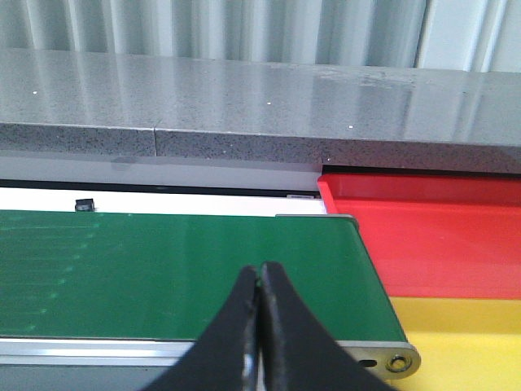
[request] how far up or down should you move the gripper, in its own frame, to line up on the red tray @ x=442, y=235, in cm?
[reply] Down: 15.6 cm
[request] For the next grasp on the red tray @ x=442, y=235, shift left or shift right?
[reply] Right
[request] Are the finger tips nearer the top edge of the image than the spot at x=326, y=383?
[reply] Yes
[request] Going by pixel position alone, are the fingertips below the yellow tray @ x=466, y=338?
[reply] No
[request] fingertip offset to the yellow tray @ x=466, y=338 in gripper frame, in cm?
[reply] Right: 17.0 cm, down: 16.8 cm and forward: 17.7 cm
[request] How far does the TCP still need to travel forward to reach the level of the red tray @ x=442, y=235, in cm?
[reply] 33.8 cm
